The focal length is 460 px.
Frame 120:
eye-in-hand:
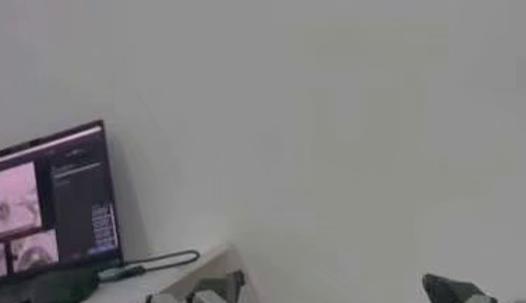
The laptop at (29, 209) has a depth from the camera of 88.5 cm.
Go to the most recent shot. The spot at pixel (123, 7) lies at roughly 89.8 cm from the camera.
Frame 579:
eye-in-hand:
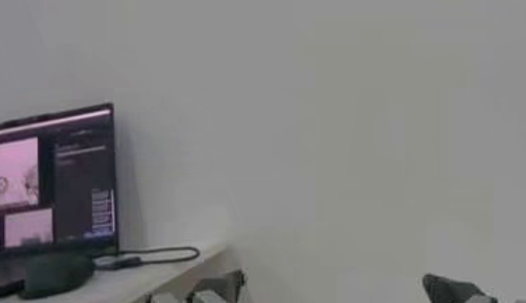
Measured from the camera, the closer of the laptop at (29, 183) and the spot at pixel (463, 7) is the spot at pixel (463, 7).
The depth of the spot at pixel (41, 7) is 95.1 cm.
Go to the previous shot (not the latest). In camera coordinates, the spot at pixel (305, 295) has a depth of 76.9 cm.
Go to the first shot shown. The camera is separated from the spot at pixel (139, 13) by 88.7 cm.
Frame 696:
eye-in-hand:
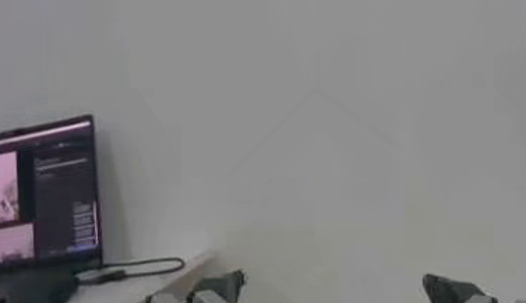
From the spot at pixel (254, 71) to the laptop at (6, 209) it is 49.8 cm.
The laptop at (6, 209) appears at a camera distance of 85.6 cm.
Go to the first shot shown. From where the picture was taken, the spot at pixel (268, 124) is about 79.9 cm away.
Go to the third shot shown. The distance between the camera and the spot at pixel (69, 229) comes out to 80.7 cm.
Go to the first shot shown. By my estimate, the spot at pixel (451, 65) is 70.4 cm from the camera.
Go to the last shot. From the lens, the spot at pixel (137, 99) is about 86.1 cm away.
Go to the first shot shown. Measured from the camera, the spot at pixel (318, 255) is 76.4 cm away.
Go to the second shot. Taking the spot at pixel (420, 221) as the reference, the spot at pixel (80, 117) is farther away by 15.7 cm.
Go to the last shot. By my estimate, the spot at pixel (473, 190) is 68.7 cm from the camera.
